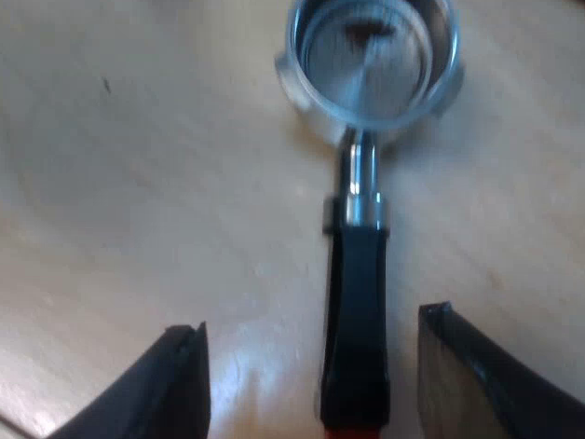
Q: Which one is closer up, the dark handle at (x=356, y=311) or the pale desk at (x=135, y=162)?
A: The dark handle
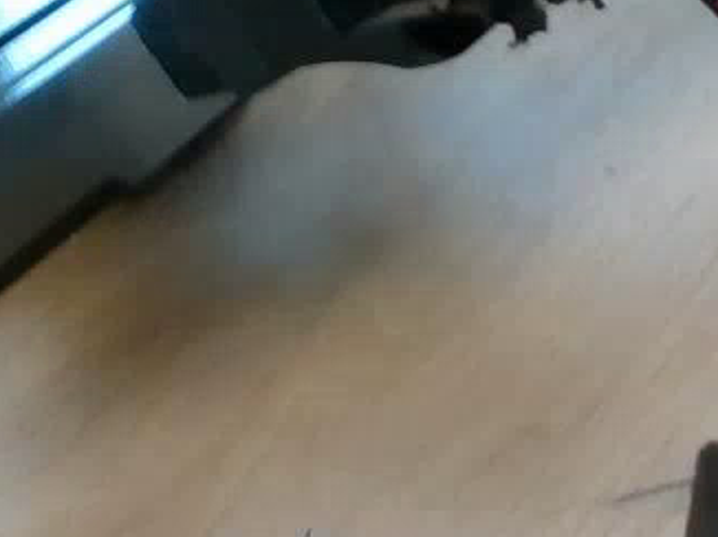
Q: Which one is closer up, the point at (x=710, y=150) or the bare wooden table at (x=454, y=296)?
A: The bare wooden table at (x=454, y=296)
